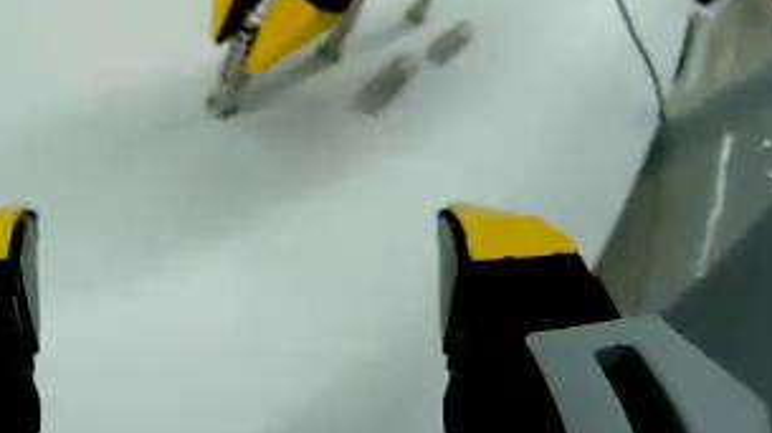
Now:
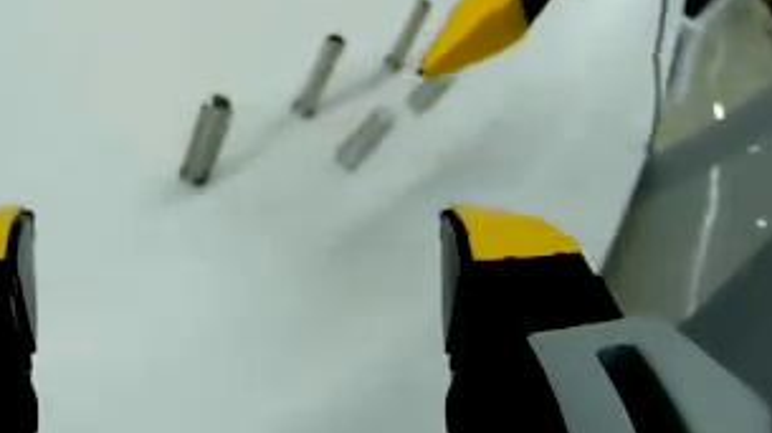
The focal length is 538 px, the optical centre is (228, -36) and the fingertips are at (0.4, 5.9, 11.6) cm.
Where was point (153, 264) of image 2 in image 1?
[167, 208]
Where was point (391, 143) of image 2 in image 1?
[410, 91]
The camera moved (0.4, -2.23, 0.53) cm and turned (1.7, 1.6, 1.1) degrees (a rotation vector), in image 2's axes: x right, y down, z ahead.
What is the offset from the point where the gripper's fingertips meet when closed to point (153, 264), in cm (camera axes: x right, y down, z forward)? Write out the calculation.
In image 1: (167, 208)
Lens distortion: too large to triangulate
Depth by eye ~ 21.5 cm
Right of the camera ~ -3.4 cm
Down from the camera ~ 13.6 cm
Offset = (right, down, depth) - fingertips = (-3.4, 13.6, 21.5) - (0.4, 5.9, 11.6) = (-3.8, 7.7, 9.9) cm
Between the fingers? no
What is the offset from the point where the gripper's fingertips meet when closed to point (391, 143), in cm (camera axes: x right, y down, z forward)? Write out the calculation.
In image 1: (410, 91)
Lens distortion: too large to triangulate
Depth by eye ~ 31.5 cm
Right of the camera ~ 10.2 cm
Down from the camera ~ 11.2 cm
Offset = (right, down, depth) - fingertips = (10.2, 11.2, 31.5) - (0.4, 5.9, 11.6) = (9.8, 5.3, 19.9) cm
Between the fingers? no
